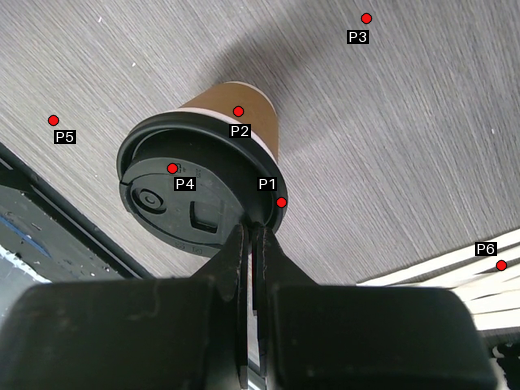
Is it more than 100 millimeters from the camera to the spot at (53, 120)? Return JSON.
{"answer": true}
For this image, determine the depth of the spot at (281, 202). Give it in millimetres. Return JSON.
{"answer_mm": 154}
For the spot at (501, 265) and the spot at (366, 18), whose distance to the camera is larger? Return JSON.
{"answer": "spot at (501, 265)"}
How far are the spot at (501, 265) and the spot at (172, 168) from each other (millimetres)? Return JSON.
{"answer_mm": 312}
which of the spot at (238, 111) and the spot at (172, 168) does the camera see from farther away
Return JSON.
{"answer": "spot at (238, 111)"}
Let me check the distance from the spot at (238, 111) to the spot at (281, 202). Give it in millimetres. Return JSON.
{"answer_mm": 53}
